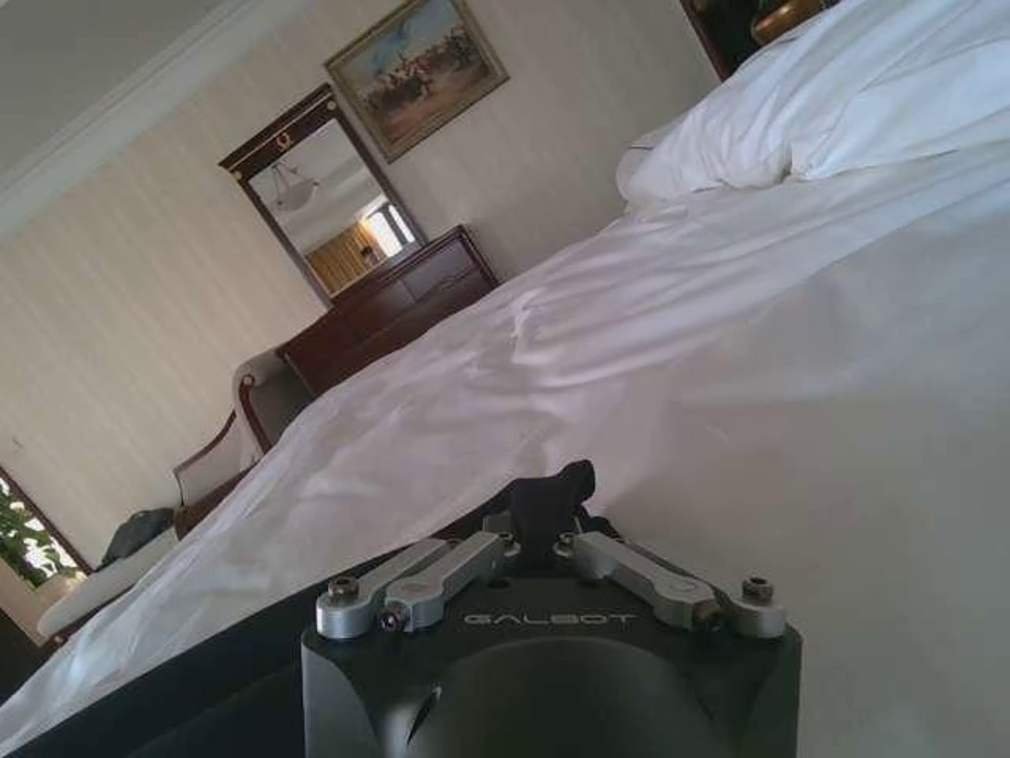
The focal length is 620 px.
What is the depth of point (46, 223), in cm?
351.5
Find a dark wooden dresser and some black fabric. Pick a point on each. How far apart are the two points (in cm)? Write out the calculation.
Dark wooden dresser: at (415, 288), depth ≈ 312.6 cm
Black fabric: at (145, 525), depth ≈ 342.9 cm
Gap in the image plane ≈ 200.7 cm
Depth gap = 342.9 − 312.6 = 30.3 cm
Straight-line distance = √(gap in the image plane² + depth gap²) = √(200.7² + 30.3²) = 203.0 cm
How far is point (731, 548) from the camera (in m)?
0.209
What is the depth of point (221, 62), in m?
3.294
